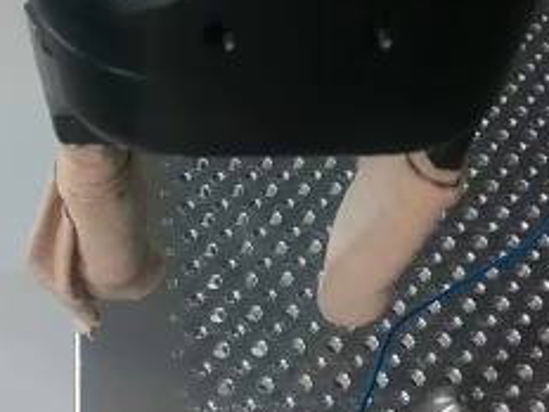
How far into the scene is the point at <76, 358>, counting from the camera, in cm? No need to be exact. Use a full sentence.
The distance between the lens and the point at <76, 358> is 36 cm.

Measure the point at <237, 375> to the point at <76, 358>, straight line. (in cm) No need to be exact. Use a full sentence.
The actual distance between the point at <237, 375> and the point at <76, 358> is close to 8 cm.

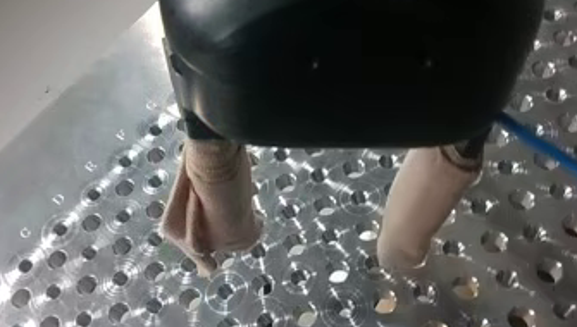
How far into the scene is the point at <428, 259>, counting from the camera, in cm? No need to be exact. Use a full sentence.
The distance between the lens and the point at <428, 259> is 19 cm.

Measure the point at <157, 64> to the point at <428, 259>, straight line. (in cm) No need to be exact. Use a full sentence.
The actual distance between the point at <157, 64> and the point at <428, 259> is close to 17 cm.

